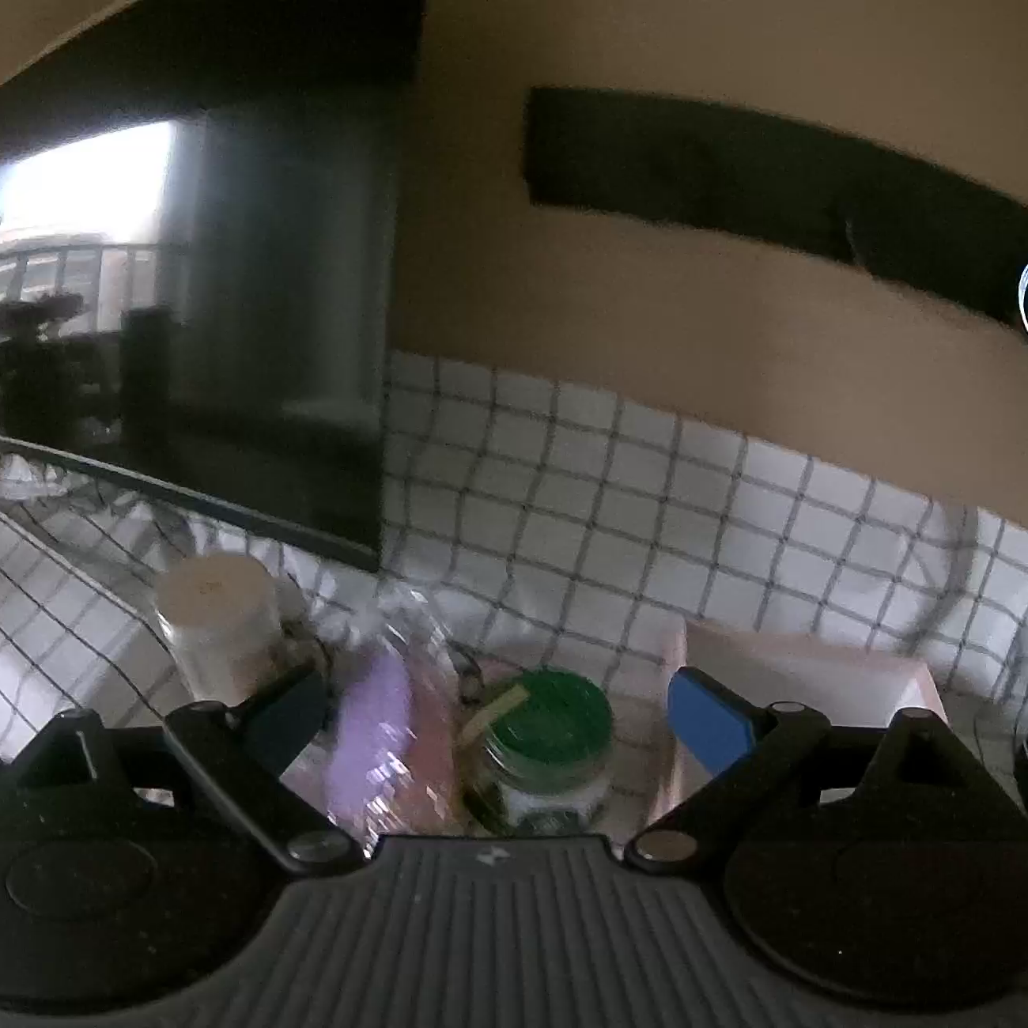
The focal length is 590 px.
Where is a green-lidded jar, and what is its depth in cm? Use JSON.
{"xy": [539, 765], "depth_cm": 26.7}
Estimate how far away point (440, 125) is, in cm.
33.6
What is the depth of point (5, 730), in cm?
30.0
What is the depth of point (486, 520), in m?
0.425
